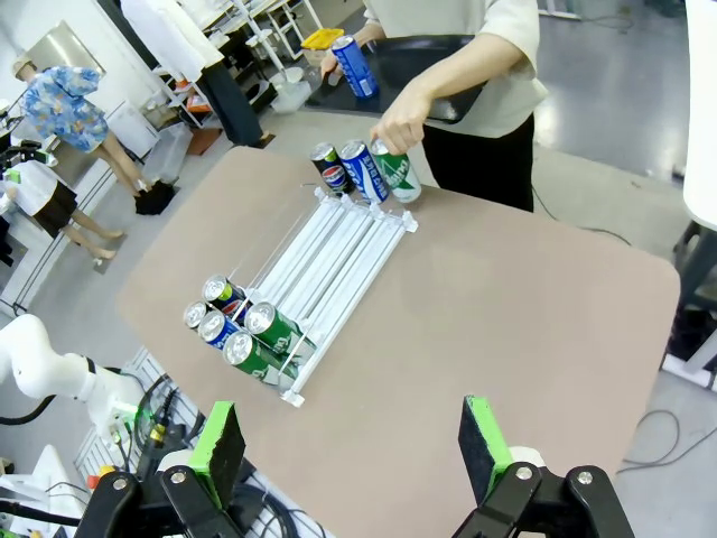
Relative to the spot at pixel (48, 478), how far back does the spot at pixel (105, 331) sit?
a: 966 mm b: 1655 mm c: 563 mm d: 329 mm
b
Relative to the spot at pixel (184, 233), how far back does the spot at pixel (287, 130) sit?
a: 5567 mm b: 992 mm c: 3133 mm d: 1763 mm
d
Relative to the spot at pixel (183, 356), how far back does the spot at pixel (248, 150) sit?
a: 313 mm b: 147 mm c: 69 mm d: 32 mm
a
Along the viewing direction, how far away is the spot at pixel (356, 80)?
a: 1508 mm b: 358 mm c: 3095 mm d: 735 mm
d
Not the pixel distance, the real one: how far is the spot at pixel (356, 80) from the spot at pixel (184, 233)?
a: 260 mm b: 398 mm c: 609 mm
c
